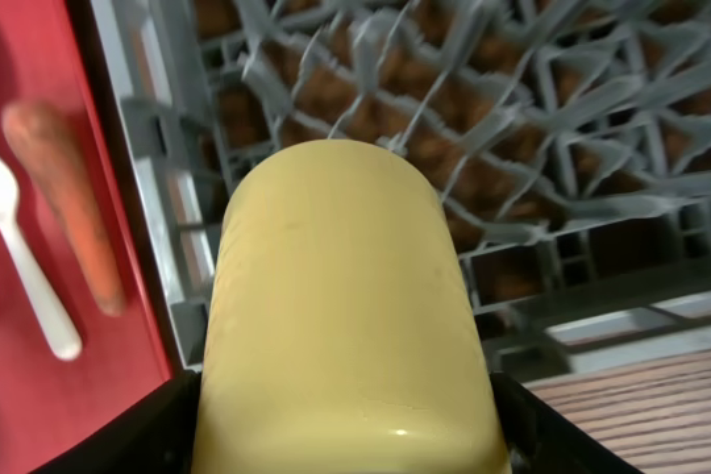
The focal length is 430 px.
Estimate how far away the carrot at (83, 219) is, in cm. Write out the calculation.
Physical span ≈ 13.7 cm
Edges: (21, 102), (125, 299)
Span in pixels = √((125 - 21)² + (299 - 102)²) = 223 px
Distance from the camera = focal length × physical span / span in pixels = 430 × 13.7 / 223 = 26.4 cm
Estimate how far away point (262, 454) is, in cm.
6.6
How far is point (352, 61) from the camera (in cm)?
26.9
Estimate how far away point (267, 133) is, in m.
0.276
